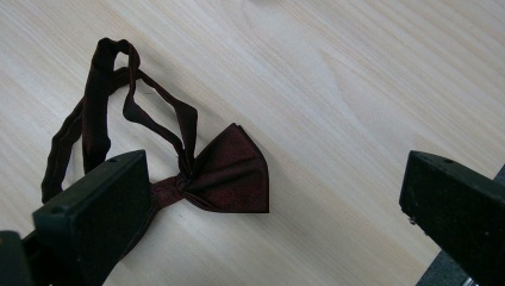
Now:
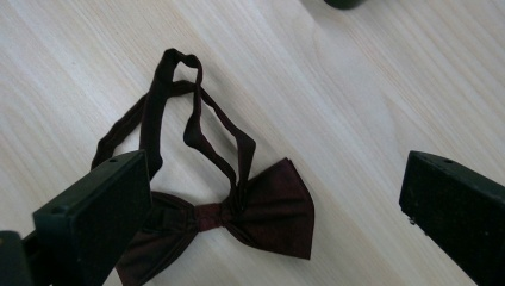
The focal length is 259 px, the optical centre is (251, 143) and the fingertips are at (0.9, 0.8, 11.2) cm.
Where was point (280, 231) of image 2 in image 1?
[236, 191]
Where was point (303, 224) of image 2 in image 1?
[257, 181]
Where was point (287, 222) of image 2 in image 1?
[242, 181]
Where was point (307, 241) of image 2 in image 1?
[263, 195]
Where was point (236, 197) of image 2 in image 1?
[184, 163]
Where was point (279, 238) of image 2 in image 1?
[236, 198]
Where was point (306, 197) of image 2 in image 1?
[258, 155]
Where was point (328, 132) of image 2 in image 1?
[272, 94]
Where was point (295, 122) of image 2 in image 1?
[239, 89]
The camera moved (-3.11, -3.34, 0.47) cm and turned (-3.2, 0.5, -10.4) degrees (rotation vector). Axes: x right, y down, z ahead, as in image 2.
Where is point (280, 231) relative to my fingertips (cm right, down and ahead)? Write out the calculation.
Match in image 1: (236, 191)
Lens distortion: small
Corrected for the turn = (236, 191) rotated by (3.2, -0.5, 10.4) degrees = (227, 173)
Disparity in y = 173 - 231 = -58 px
Pixels from centre = 173 - 143 = 30 px
Depth = (focal length * move down - pixels from centre * move ahead) / disparity = (259 * (-3.34) - 30 * 0.47) / (-58) = (-865.06 - 14.1) / (-58) = -879.16 / (-58) = 15.2 cm
Right of the camera = (x - centre x) * depth / focal length = (280 - 251) * 15.2 / 259 = 1.7 cm
Down from the camera = (y - centre y) * depth / focal length = (231 - 143) * 15.2 / 259 = 5.2 cm
From the fingertips = (right, down, depth) - fingertips = (1.7, 5.2, 15.2) - (0.9, 0.8, 11.2) = (0.8, 4.4, 4.0) cm
Between the fingers? no
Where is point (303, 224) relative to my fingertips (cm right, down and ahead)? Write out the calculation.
Match in image 1: (257, 181)
Lens distortion: small
Corrected for the turn = (257, 181) rotated by (3.2, -0.5, 10.4) degrees = (249, 167)
Disparity in y = 167 - 224 = -57 px
Pixels from centre = 167 - 143 = 24 px
Depth = (focal length * move down - pixels from centre * move ahead) / disparity = (259 * (-3.34) - 24 * 0.47) / (-57) = (-865.06 - 11.28) / (-57) = -876.34 / (-57) = 15.4 cm
Right of the camera = (x - centre x) * depth / focal length = (303 - 251) * 15.4 / 259 = 3.1 cm
Down from the camera = (y - centre y) * depth / focal length = (224 - 143) * 15.4 / 259 = 4.8 cm
From the fingertips = (right, down, depth) - fingertips = (3.1, 4.8, 15.4) - (0.9, 0.8, 11.2) = (2.2, 4.0, 4.2) cm
Between the fingers? no
